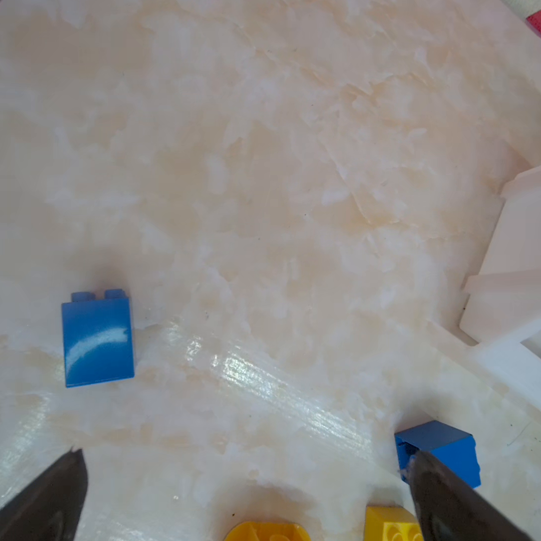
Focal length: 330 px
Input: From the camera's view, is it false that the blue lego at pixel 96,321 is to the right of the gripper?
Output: yes
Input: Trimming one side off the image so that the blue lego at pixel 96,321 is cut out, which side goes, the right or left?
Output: left
